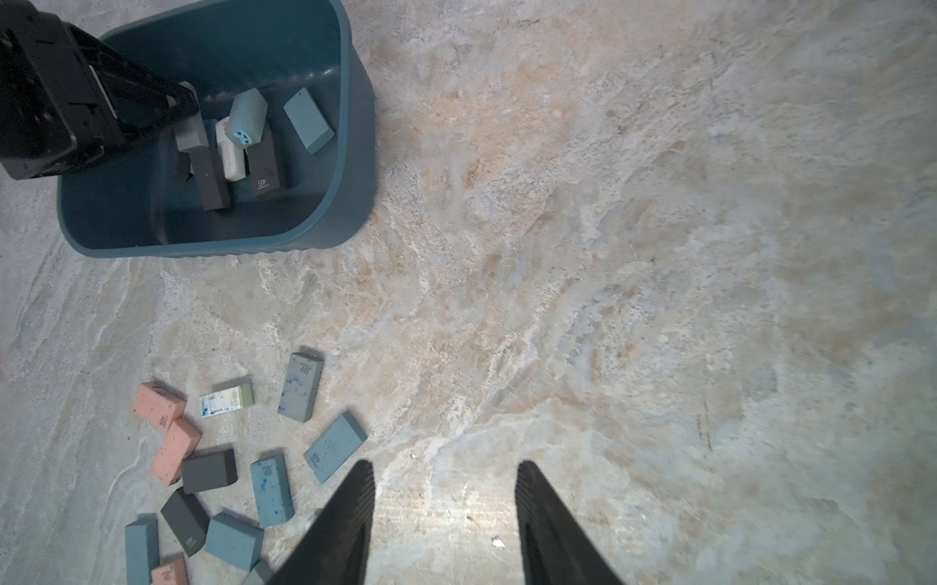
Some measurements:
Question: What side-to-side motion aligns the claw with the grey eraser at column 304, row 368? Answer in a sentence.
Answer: Lining my fingers up with the grey eraser at column 304, row 368 takes a sideways move of 11.0 cm to the left.

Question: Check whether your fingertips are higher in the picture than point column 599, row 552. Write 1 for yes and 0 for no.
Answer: 1.

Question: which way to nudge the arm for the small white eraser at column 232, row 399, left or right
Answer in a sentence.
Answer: Horizontally, the small white eraser at column 232, row 399 is offset from the gripper to the left.

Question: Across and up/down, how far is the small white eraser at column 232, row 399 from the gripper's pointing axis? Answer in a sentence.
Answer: The alignment correction needed for the small white eraser at column 232, row 399 in the gripper frame is 17.1 cm to the left and 9.8 cm down.

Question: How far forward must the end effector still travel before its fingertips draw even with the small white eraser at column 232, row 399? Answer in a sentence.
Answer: Ignoring sideways offset, the small white eraser at column 232, row 399 is ahead of the fingertips along the approach axis by 13.4 cm.

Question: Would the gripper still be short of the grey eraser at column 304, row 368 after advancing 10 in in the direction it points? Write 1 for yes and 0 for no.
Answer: 0

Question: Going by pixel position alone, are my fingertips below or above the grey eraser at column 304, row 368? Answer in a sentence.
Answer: In the 2D image, the fingertips are below the grey eraser at column 304, row 368.

